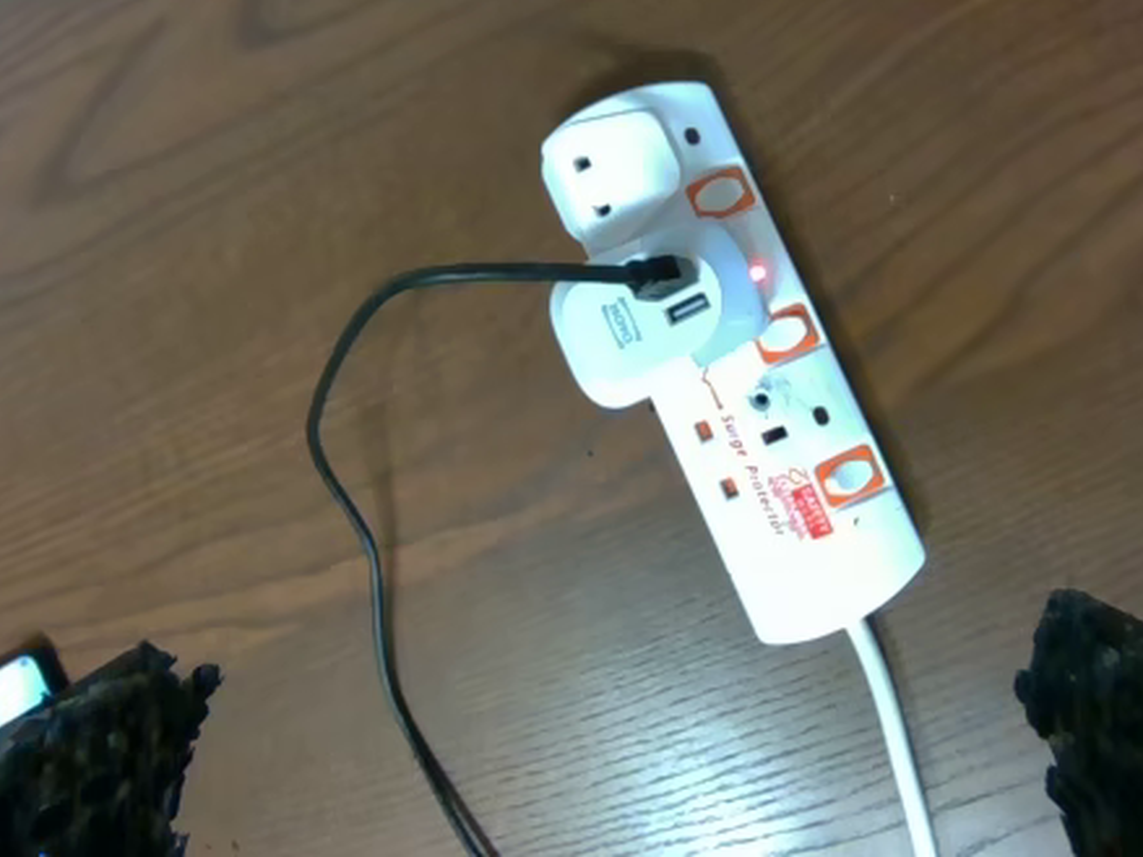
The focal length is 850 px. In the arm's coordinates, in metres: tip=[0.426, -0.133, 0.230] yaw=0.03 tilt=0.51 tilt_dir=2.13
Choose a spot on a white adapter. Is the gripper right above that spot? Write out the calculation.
White adapter: pixel (633, 339)
Going straight down, the gripper lands at: (740, 485)
Error right in the image: about -0.032 m
Error up in the image: about 0.050 m
Image right, in the arm's axes = (cos(yaw), sin(yaw)) = (cos(0.03), sin(0.03)) = (1.000, 0.030)
Image up, in the arm's axes = (-sin(yaw), cos(yaw)) = (-0.030, 1.000)
Move = error right * image right + error up * image up = -0.032 * (1.000, 0.030) + 0.050 * (-0.030, 1.000) = (-0.034, 0.049) m
Goal = tip + move = (0.426, -0.133) + (-0.034, 0.049) = (0.392, -0.084) m
Length of the move = sqrt((-0.034)^2 + 0.049^2) = 0.060 m
Lined up (within 0.02 m)? 0.060 >= 0.02, so no
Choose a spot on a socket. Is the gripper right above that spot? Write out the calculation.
Socket: pixel (790, 477)
Going straight down, the gripper lands at: (740, 485)
Error right in the image: about 0.017 m
Error up in the image: about 0.003 m
Image right, in the arm's axes = (cos(yaw), sin(yaw)) = (cos(0.03), sin(0.03)) = (1.000, 0.030)
Image up, in the arm's axes = (-sin(yaw), cos(yaw)) = (-0.030, 1.000)
Move = error right * image right + error up * image up = 0.017 * (1.000, 0.030) + 0.003 * (-0.030, 1.000) = (0.017, 0.004) m
Goal = tip + move = (0.426, -0.133) + (0.017, 0.004) = (0.443, -0.129) m
Length of the move = sqrt(0.017^2 + 0.004^2) = 0.017 m
Lined up (within 0.02 m)? 0.017 < 0.02, so yes
